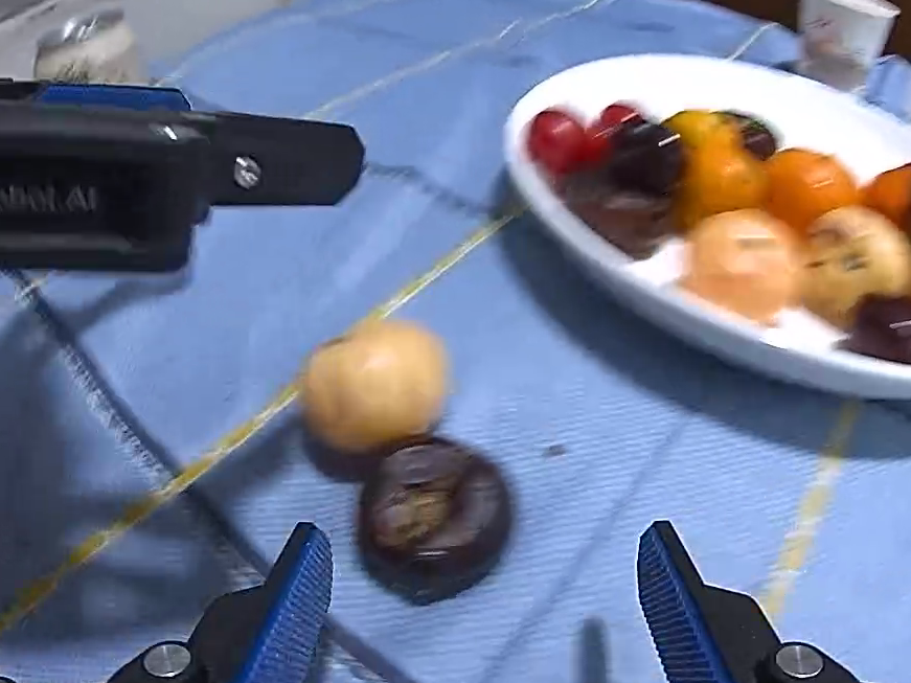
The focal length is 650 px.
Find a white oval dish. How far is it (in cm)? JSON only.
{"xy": [799, 350], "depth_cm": 16.5}
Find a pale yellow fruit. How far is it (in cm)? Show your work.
Position in the image: (369, 388)
Endpoints: (302, 406), (447, 362)
Size in the image = √((447 − 302)² + (406 − 362)²) = 152 px
Actual size ≈ 4.1 cm
Depth = focal length × actual size / size in the image = 650 × 4.1 / 152 = 17.5 cm
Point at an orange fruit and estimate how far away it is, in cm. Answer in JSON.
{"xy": [811, 185], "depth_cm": 22.4}
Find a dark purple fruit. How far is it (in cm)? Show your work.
Position in the image: (433, 516)
Endpoints: (362, 485), (499, 554)
Size in the image = √((499 − 362)² + (554 − 485)²) = 153 px
Actual size ≈ 3.8 cm
Depth = focal length × actual size / size in the image = 650 × 3.8 / 153 = 16.1 cm
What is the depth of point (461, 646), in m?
0.147
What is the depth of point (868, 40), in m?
0.350
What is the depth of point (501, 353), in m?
0.215
